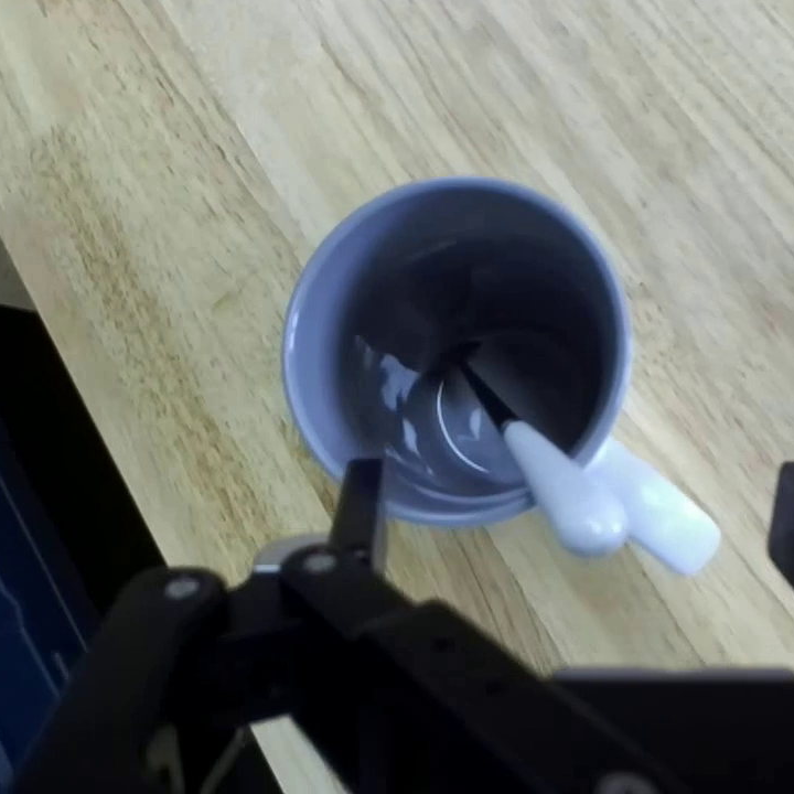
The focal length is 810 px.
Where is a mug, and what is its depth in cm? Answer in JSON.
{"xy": [461, 263], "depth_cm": 23.9}
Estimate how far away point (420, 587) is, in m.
0.314
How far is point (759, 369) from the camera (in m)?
0.296
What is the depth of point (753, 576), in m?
0.288
